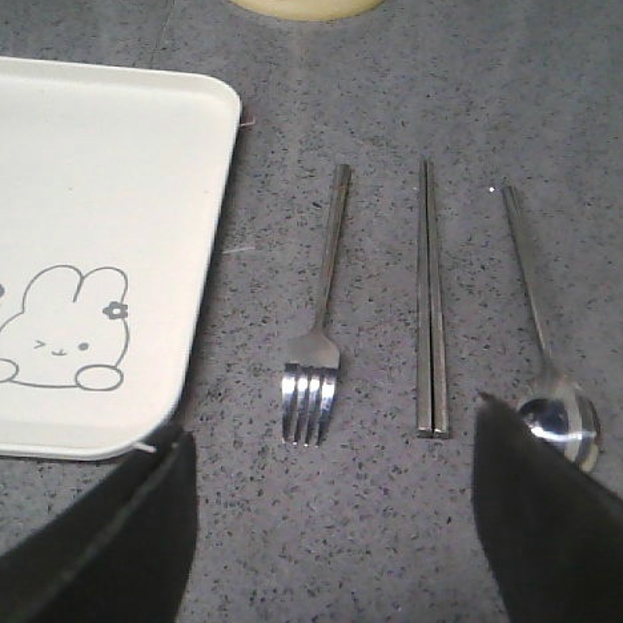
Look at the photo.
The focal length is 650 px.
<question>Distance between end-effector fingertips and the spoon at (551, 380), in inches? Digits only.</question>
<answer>8.6</answer>
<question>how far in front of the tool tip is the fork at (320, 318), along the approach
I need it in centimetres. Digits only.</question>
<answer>19.5</answer>
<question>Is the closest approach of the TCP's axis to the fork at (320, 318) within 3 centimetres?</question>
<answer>No.</answer>
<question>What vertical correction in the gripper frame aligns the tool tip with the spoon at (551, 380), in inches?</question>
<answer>down 3.1</answer>
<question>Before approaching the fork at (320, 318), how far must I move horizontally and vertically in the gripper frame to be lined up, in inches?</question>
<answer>left 0.3, then down 2.2</answer>
